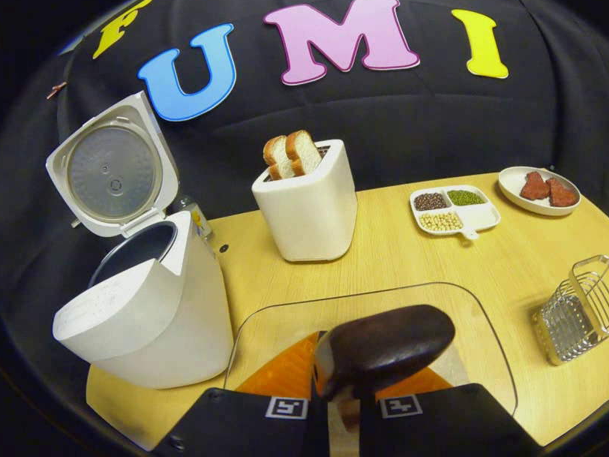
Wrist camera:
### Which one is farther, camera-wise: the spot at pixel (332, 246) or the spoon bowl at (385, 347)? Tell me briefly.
Looks like the spot at pixel (332, 246).

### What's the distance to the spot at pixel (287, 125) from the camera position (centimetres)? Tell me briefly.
Approximately 55.8 cm.

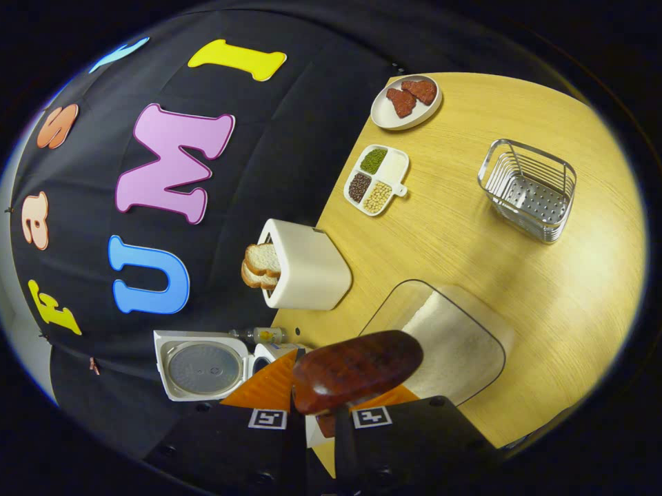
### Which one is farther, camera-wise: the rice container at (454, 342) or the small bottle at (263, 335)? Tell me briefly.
Looks like the small bottle.

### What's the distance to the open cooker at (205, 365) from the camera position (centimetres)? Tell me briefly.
Approximately 38.4 cm.

